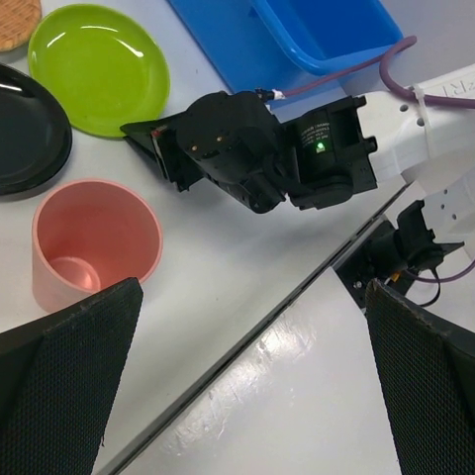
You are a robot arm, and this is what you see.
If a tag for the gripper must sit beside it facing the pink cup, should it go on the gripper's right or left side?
Left
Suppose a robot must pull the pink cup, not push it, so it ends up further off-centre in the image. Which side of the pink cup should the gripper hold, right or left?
Left
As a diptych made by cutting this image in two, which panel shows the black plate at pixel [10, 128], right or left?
Left
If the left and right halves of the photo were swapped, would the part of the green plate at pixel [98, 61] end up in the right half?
Yes
